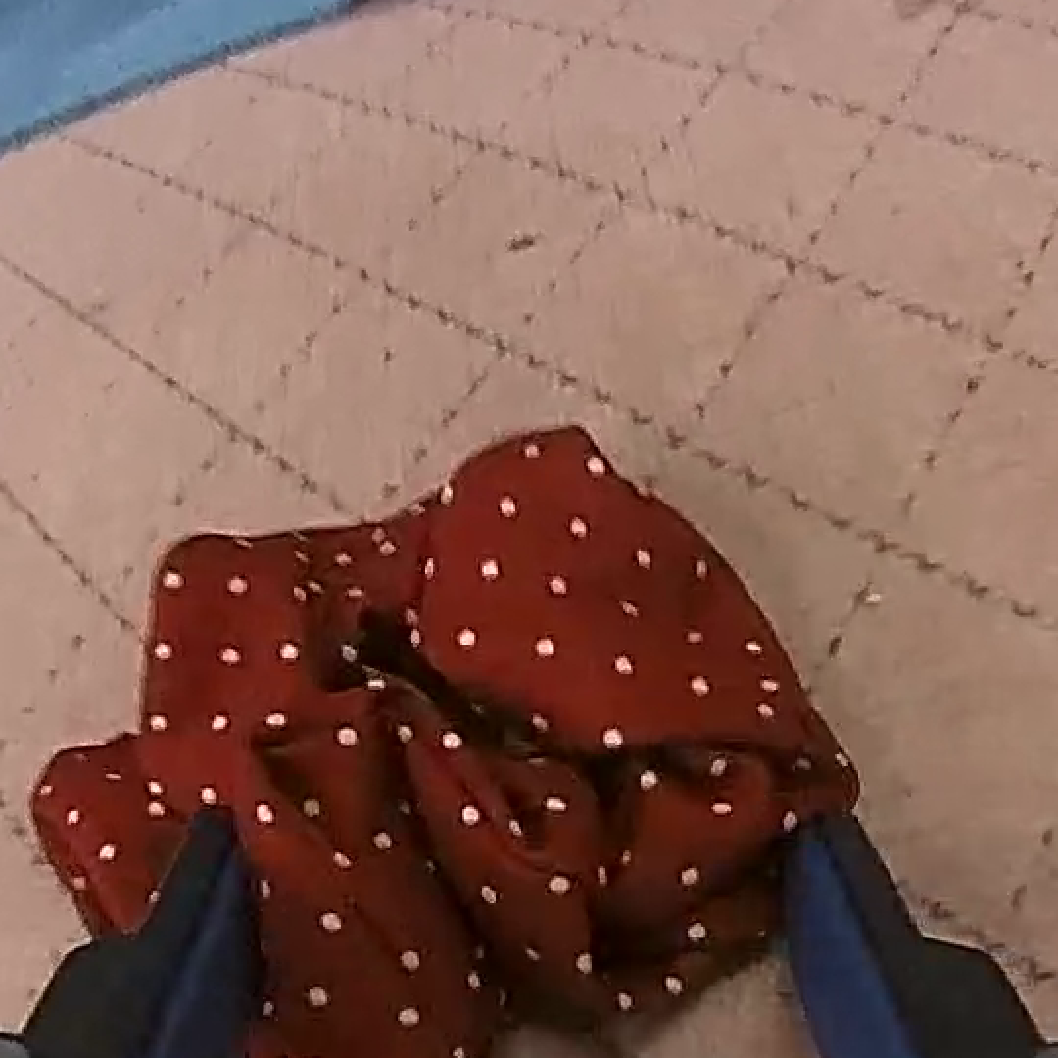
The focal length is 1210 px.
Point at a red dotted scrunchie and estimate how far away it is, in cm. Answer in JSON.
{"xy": [469, 800], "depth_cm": 10.8}
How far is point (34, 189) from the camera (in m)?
0.259
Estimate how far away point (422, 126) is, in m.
0.220
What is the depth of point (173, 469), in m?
0.190
